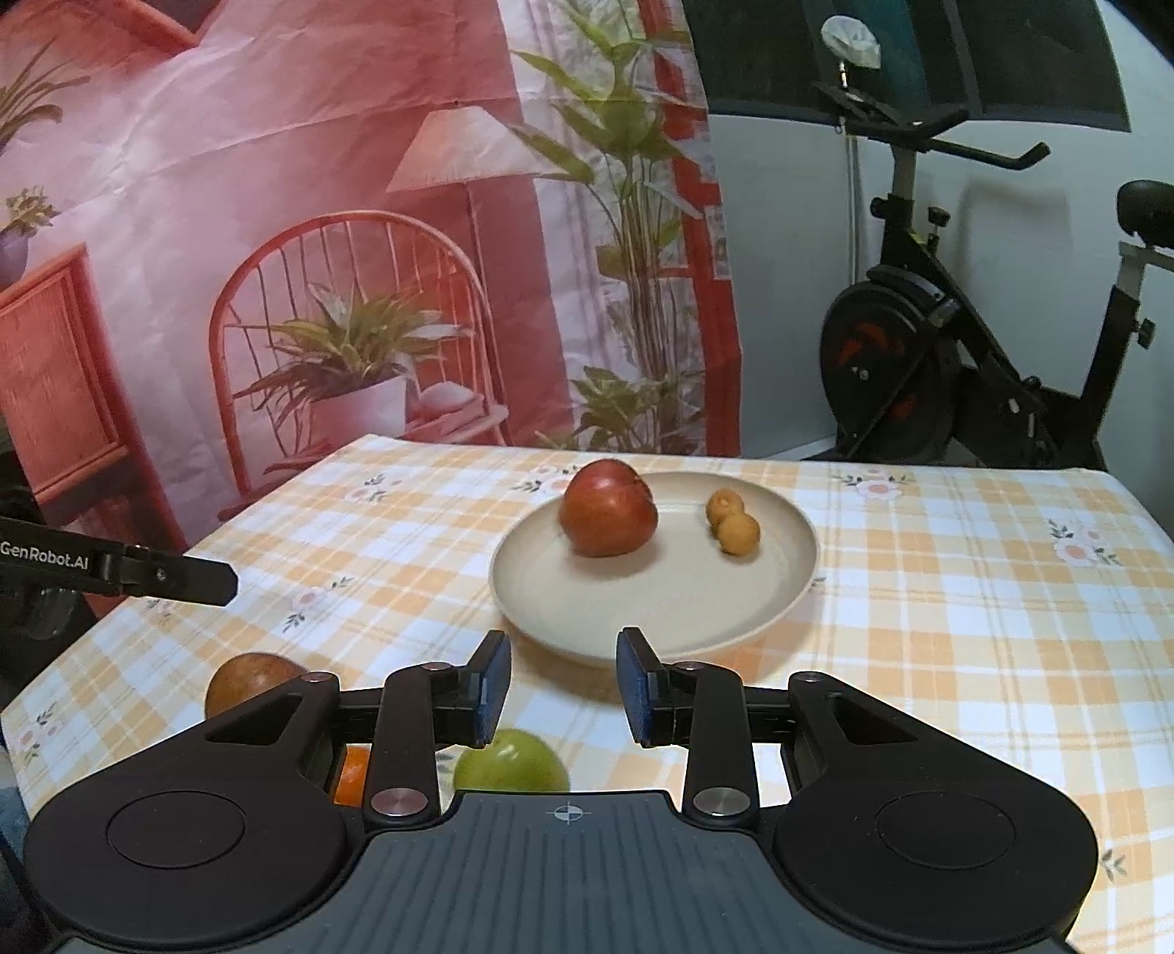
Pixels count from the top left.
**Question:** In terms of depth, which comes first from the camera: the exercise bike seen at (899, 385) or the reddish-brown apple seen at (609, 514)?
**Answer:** the reddish-brown apple

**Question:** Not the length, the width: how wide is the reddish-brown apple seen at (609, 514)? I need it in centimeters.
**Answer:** approximately 6.0 centimeters

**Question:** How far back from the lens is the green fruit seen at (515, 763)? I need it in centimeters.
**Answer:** approximately 18.3 centimeters

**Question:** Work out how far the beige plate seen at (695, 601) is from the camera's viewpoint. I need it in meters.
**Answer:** approximately 0.306 meters

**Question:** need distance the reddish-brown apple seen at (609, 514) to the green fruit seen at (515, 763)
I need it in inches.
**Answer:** approximately 7.0 inches

